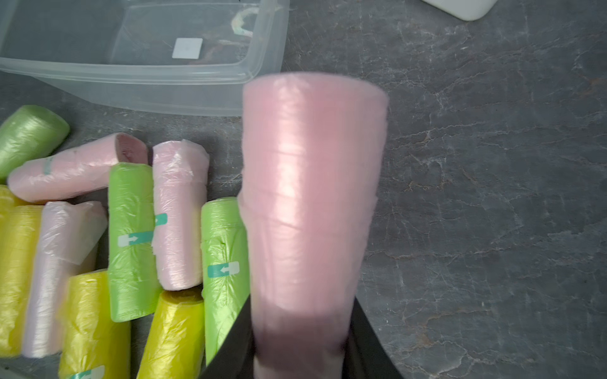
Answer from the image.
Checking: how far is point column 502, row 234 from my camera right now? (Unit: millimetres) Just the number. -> 209
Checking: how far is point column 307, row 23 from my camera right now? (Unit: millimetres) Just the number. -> 284
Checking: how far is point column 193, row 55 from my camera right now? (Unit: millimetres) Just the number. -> 297
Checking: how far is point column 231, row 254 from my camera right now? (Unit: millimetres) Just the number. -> 197
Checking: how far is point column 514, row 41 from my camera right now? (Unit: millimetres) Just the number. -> 244
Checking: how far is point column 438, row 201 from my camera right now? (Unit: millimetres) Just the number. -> 223
